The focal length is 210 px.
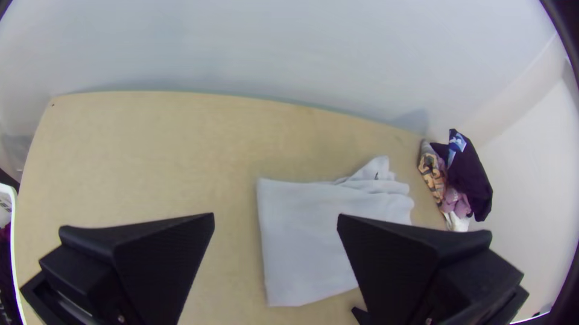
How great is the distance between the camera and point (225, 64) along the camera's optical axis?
1.121 ft

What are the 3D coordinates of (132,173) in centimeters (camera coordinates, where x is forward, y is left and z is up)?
(25.9, 21.4, -1.1)

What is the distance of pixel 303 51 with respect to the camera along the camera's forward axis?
0.344m

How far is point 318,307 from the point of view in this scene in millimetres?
264

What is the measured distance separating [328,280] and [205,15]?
45.1cm

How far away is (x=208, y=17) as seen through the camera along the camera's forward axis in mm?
248

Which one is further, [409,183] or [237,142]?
[409,183]

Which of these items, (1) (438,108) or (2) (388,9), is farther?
(1) (438,108)

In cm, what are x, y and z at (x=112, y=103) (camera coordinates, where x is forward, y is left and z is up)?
(28.8, 30.3, 11.8)

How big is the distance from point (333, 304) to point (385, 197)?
215 millimetres

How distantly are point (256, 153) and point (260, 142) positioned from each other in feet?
0.081

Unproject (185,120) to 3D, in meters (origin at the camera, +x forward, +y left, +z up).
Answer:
(0.326, 0.153, 0.079)

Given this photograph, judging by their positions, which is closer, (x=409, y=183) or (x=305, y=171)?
(x=305, y=171)

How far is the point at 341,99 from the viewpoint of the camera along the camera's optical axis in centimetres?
48.1

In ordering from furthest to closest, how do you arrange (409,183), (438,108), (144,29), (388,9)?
(438,108) > (409,183) > (388,9) > (144,29)

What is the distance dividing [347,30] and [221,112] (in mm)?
279

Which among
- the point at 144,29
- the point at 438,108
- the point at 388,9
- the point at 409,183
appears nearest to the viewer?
the point at 144,29

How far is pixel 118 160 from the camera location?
0.845ft

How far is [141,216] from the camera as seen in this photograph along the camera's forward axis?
241 millimetres

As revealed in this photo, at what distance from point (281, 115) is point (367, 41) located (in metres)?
0.236

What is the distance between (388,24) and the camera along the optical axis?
284mm

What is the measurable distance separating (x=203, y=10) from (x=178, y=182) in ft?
0.869

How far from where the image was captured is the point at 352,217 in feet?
0.301
